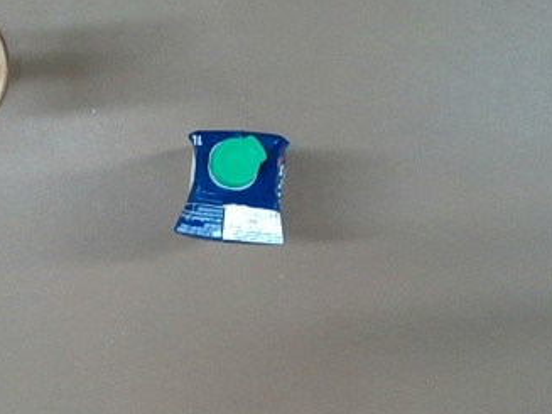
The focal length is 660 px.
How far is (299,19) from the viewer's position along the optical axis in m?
0.62

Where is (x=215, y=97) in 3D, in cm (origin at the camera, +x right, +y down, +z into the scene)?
(-5.8, -10.1, 62.3)

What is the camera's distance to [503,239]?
652 millimetres

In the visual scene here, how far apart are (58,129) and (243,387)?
0.31 meters

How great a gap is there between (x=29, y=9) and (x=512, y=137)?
0.47 meters

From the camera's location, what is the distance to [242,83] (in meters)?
0.62

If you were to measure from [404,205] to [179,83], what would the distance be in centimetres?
24.2

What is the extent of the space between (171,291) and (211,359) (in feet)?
0.26

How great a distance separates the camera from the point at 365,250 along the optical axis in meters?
0.64

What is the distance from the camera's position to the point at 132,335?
2.060 ft

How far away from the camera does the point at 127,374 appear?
62.9 cm

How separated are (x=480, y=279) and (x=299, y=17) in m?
0.30

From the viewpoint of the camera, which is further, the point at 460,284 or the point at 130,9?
the point at 460,284

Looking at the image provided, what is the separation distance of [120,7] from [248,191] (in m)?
0.28

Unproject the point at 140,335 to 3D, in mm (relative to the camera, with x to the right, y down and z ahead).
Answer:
(-133, 126, 629)

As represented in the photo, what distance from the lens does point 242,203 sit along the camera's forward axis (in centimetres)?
42.5

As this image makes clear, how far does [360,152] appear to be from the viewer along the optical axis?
2.088 ft

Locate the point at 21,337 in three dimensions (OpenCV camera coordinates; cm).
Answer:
(-25.3, 12.8, 61.9)

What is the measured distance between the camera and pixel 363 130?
63.5 centimetres

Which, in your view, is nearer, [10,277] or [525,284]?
[10,277]
